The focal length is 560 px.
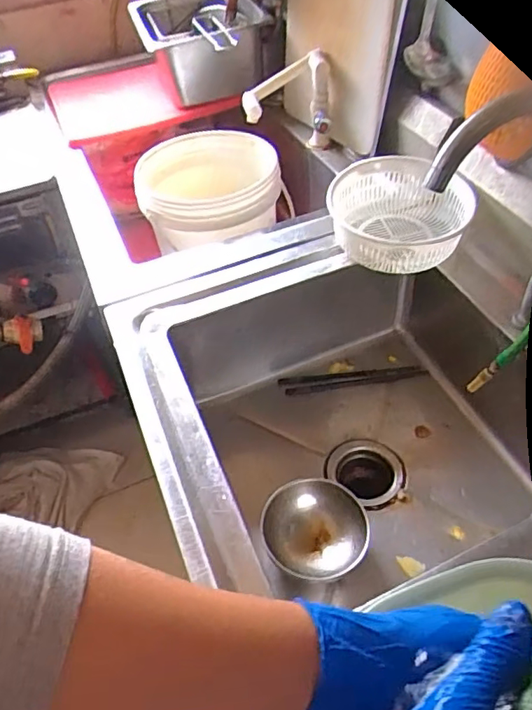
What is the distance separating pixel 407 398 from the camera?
934 millimetres

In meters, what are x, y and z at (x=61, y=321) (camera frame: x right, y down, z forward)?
(-0.488, -0.079, 1.327)

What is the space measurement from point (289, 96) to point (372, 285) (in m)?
0.556

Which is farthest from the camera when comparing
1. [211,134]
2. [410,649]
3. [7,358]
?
[7,358]

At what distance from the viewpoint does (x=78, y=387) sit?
4.964 feet

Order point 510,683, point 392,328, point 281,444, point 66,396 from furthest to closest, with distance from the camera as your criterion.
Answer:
point 66,396, point 392,328, point 281,444, point 510,683

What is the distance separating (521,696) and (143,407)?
52.7 centimetres

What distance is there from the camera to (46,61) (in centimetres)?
174.7

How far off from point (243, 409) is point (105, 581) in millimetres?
692

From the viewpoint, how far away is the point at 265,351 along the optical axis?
0.961 m

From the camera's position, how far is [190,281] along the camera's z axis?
2.793 feet

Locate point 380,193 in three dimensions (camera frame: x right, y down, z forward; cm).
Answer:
(19.3, -27.3, 94.1)

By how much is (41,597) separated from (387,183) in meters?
0.851

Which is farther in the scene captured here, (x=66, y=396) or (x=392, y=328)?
(x=66, y=396)

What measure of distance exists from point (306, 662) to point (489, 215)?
0.745 meters

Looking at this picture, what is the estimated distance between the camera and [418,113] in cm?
92.1

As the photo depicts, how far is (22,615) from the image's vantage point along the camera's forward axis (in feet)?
0.730

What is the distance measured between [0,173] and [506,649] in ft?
4.129

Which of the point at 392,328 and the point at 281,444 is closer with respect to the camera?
the point at 281,444

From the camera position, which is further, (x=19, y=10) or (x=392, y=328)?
(x=19, y=10)

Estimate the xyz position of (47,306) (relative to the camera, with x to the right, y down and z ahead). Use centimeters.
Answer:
(-51.2, -11.4, 130.8)

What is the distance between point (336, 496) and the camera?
75.6 centimetres

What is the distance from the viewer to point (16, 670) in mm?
214
